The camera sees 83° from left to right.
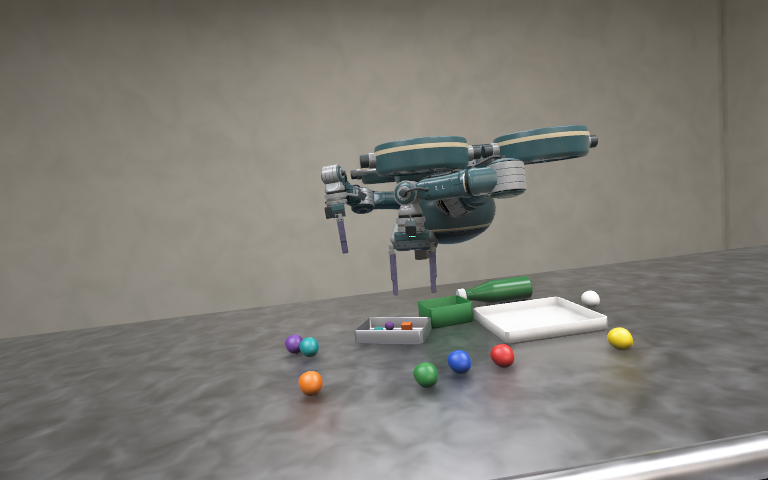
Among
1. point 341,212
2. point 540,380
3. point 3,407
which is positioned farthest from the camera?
point 341,212

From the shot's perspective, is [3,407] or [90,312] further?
[90,312]

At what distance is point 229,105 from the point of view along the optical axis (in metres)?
4.31

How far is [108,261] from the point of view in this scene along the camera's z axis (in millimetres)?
4298

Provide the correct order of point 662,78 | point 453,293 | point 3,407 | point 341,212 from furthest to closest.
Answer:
point 662,78
point 341,212
point 453,293
point 3,407

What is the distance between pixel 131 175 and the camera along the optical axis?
13.963 ft

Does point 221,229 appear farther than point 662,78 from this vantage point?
No

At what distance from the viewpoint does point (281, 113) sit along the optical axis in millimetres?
4377

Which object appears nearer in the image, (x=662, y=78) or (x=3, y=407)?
(x=3, y=407)

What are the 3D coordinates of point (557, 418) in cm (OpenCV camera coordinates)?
(20.9, 21.5, 52.5)

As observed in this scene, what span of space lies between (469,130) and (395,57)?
3.510ft

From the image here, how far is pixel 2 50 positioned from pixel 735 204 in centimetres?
766.3

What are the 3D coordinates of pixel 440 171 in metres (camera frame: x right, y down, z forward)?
(0.156, -0.189, 1.206)

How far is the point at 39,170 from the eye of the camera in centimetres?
415.3

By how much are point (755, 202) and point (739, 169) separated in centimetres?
40.7

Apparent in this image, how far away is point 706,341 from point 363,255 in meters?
3.96

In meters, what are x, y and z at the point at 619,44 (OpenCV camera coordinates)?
(2.558, -2.124, 4.746)

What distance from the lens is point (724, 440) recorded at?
1.299 ft

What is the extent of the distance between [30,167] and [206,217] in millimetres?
1656

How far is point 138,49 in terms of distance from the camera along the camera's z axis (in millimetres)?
4167

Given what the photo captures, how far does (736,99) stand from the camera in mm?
4788

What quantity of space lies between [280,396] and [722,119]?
610.1cm

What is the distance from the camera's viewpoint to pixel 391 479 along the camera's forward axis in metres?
0.44
